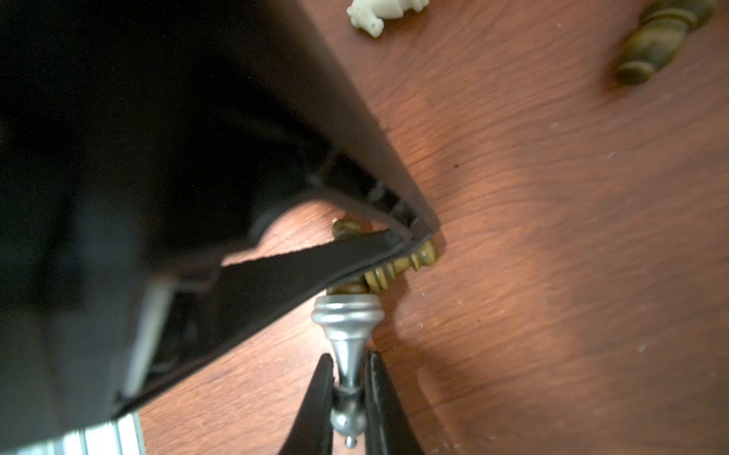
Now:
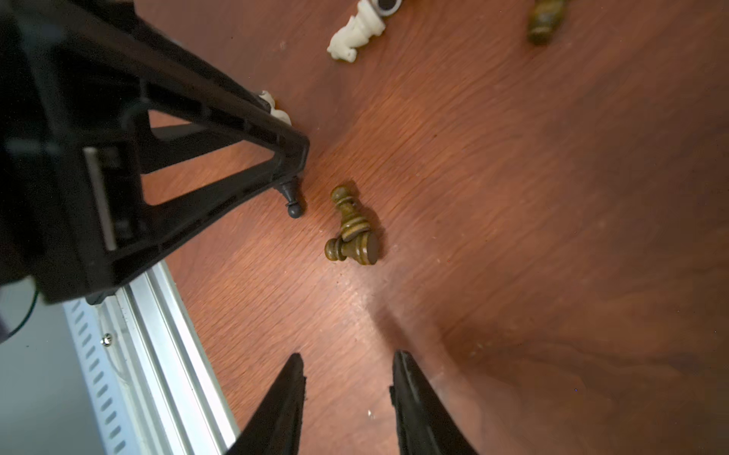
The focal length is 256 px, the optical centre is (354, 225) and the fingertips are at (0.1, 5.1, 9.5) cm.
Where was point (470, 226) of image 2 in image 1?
[472, 295]
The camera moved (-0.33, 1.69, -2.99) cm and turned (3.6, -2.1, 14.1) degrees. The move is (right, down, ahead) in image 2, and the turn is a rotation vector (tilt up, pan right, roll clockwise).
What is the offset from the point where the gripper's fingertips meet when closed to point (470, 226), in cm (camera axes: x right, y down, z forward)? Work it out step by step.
Match in image 1: (472, 295)
Lens distortion: small
Corrected for the turn = (472, 295) rotated by (-3.6, 2.1, -14.1) degrees = (502, 281)
Parallax in y = 281 - 226 = 55 px
Pixels from centre = 281 - 225 = 56 px
Depth = (focal length * move down - pixels from centre * move ahead) / parallax = (256 * 1.69 - 56 * (-2.99)) / 55 = (432.64 - (-167.44)) / 55 = 600.08 / 55 = 10.9 cm
Right of the camera = (x - centre x) * depth / focal length = (470 - 354) * 10.9 / 256 = 4.9 cm
Down from the camera = (y - centre y) * depth / focal length = (226 - 225) * 10.9 / 256 = 0.0 cm
From the fingertips = (right, down, depth) - fingertips = (4.9, 0.0, 10.9) - (0.1, 5.1, 9.5) = (4.8, -5.1, 1.4) cm
Between the fingers? no
